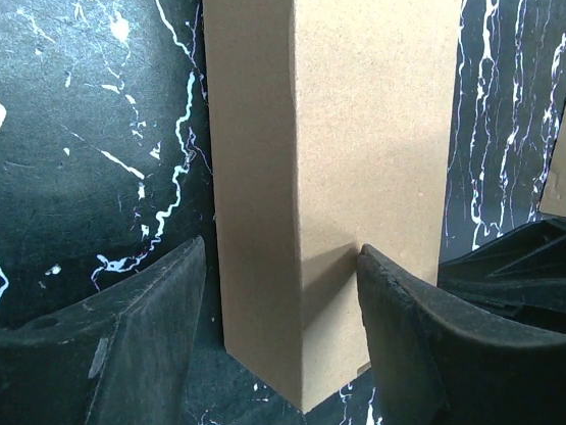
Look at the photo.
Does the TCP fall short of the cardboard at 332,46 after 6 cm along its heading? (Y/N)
N
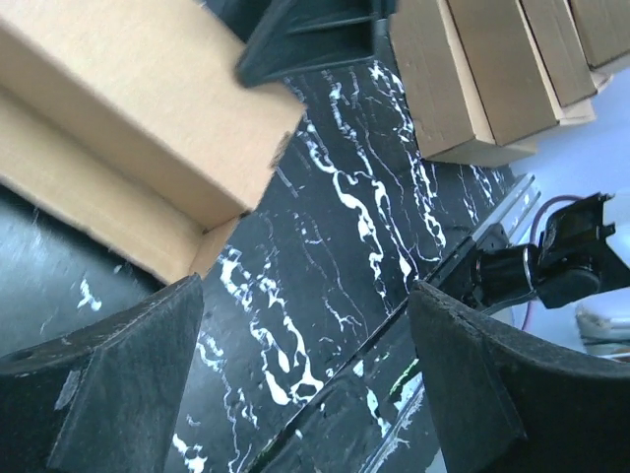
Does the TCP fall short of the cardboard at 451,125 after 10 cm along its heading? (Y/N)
Y
